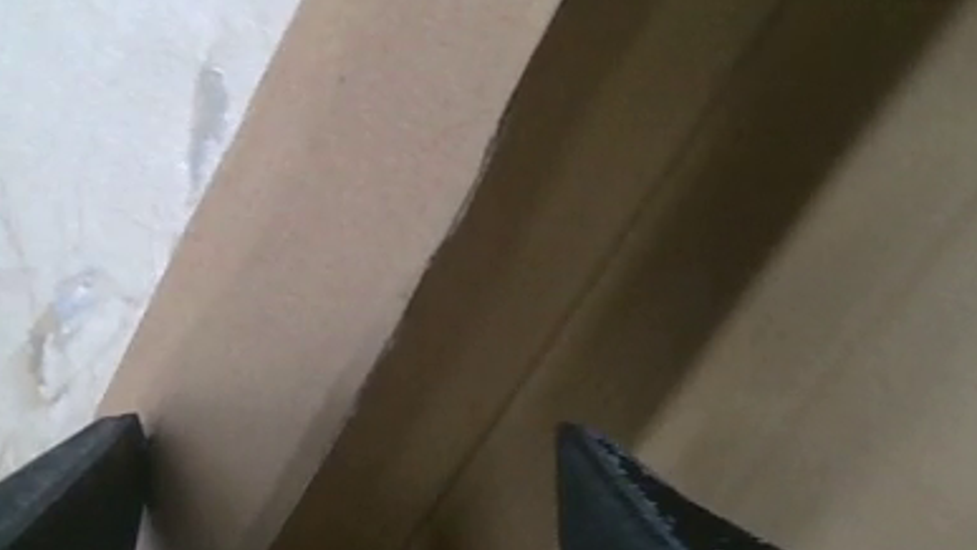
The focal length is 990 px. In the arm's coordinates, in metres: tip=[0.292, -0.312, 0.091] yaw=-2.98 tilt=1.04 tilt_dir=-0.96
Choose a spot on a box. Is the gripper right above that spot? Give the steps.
Box: pixel (766, 160)
Spot straight below the gripper: (348, 442)
Error right in the image ≈ 0.043 m
Error up in the image ≈ 0.051 m
Image right, in the arm's axes = (cos(yaw), sin(yaw)) = (cos(-2.98), sin(-2.98)) = (-0.987, -0.161)
Image up, in the arm's axes = (-sin(yaw), cos(yaw)) = (0.161, -0.987)
Move = error right × image right + error up × image up = 0.043 × (-0.987, -0.161) + 0.051 × (0.161, -0.987) = (-0.034, -0.057) m
New position = tip + move = (0.292, -0.312) + (-0.034, -0.057) = (0.258, -0.369) m
Length of the move = √((-0.034)² + (-0.057)²) = 0.066 m
Lined up (within 0.02 m)? 0.066 ≥ 0.02, so no
